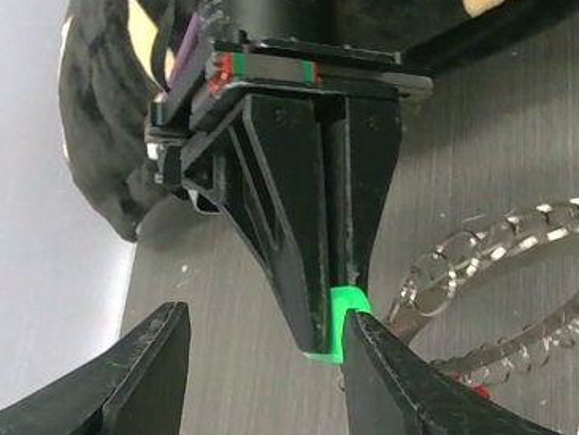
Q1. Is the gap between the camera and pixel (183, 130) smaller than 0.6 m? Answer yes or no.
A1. yes

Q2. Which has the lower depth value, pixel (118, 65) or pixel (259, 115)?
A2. pixel (259, 115)

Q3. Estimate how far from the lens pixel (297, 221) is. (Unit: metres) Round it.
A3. 0.19 m

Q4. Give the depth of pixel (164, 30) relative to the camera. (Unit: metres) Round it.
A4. 0.45 m

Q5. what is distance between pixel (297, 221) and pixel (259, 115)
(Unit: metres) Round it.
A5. 0.03 m

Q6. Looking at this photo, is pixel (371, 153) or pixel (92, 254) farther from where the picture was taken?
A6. pixel (92, 254)

